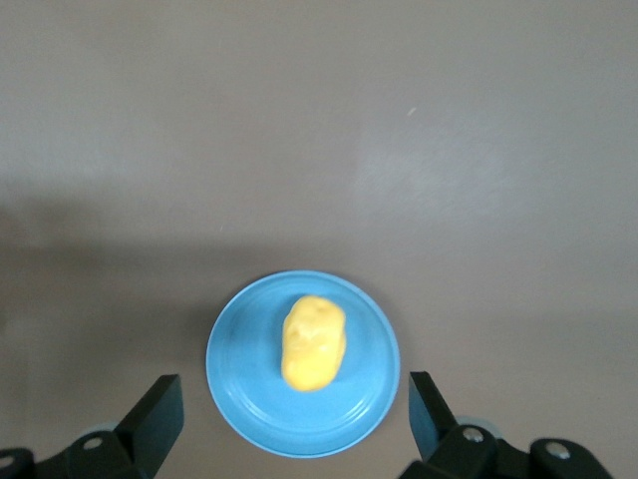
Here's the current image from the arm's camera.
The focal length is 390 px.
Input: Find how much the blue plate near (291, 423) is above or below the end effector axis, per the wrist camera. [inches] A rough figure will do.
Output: Shift 6 in down to line up.
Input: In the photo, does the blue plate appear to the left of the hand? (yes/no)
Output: Yes.
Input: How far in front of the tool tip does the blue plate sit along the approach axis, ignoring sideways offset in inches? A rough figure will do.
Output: 9 in along the approach axis.
